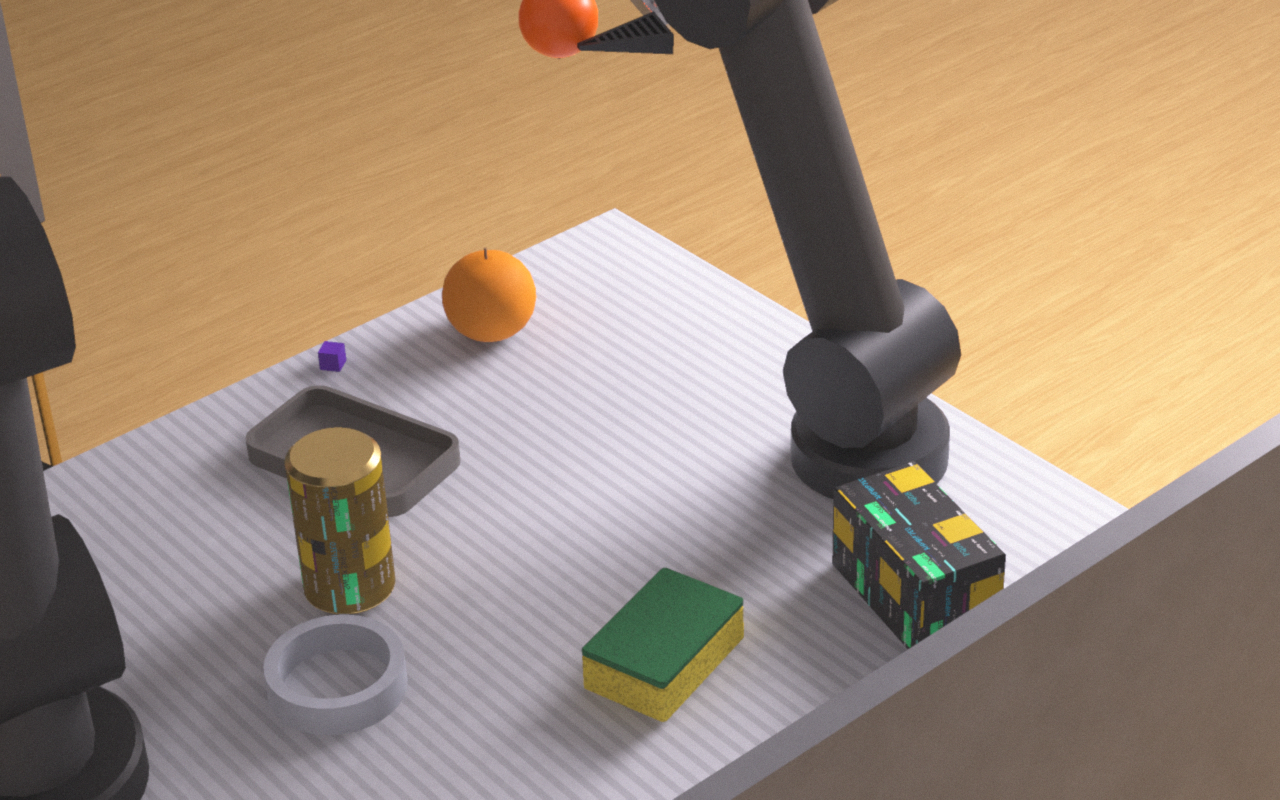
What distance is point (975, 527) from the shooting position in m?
1.63

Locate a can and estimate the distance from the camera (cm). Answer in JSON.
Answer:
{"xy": [340, 520], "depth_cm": 162.9}

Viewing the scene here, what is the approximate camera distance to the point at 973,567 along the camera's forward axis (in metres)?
1.60

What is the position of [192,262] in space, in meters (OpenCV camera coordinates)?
(-0.649, -0.199, 3.443)

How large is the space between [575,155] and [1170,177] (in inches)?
35.47

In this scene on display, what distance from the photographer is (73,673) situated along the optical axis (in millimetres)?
1450

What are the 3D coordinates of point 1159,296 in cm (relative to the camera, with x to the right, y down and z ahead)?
(72.0, -14.3, 329.0)

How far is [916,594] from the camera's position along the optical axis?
5.233 feet

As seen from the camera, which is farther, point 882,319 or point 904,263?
point 904,263

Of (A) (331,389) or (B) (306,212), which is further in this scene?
(B) (306,212)

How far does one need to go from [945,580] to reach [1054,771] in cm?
19.5

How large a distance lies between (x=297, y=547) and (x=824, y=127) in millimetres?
473

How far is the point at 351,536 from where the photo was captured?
163.9cm

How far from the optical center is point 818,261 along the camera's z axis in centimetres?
169.7

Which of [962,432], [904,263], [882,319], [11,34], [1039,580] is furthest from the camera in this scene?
[11,34]

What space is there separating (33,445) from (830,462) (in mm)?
625

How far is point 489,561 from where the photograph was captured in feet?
5.66

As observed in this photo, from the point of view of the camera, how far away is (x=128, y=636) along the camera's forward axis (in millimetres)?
1671
